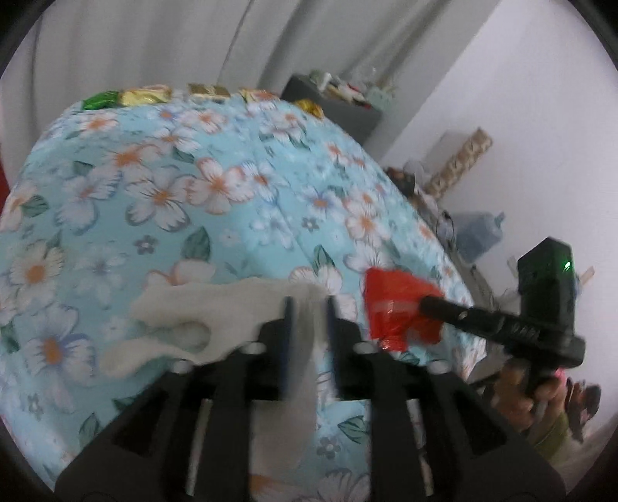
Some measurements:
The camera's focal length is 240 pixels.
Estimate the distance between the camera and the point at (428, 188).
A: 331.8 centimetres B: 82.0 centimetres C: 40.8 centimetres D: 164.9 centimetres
D
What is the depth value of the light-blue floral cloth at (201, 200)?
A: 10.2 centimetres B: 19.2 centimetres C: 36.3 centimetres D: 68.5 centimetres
B
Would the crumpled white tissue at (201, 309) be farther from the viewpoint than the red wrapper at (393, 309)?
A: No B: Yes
A
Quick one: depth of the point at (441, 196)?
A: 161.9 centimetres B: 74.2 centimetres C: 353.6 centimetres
A
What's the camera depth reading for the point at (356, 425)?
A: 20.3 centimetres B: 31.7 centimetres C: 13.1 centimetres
C
